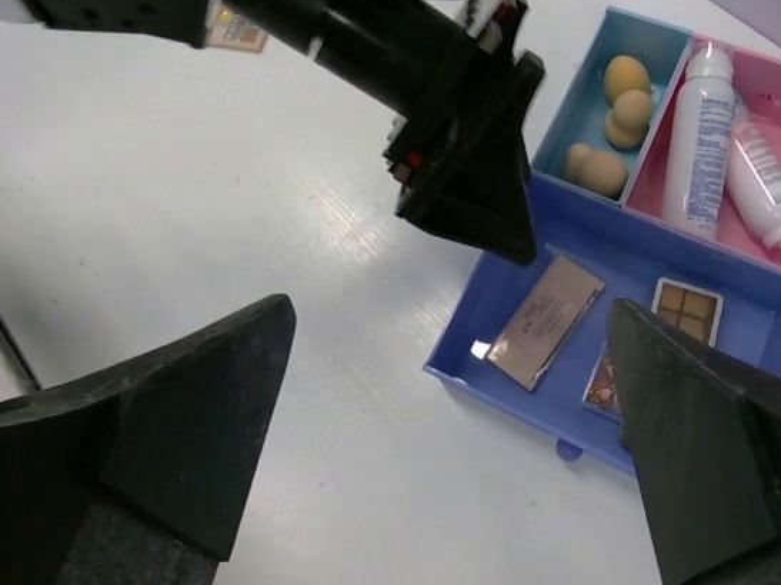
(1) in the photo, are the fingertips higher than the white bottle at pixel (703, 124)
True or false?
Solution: false
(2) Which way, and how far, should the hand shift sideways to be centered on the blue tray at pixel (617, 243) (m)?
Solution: 0.126 metres to the right
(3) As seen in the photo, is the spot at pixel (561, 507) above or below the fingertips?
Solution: below
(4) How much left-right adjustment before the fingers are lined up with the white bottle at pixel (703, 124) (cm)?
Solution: 18.0 centimetres to the right
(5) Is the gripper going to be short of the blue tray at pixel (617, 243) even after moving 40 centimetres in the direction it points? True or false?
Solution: false
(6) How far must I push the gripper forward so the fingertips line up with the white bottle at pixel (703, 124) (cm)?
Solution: 25.6 centimetres
